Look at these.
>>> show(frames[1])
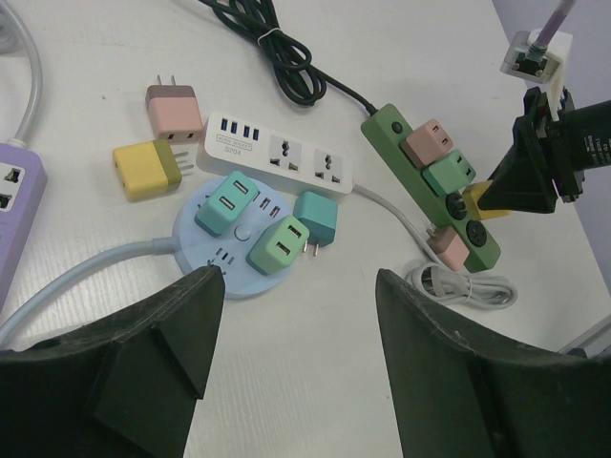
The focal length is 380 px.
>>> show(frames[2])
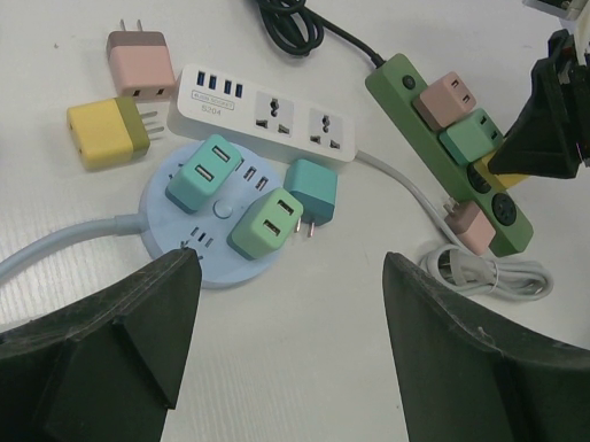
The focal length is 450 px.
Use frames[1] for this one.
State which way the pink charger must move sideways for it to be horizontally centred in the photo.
right

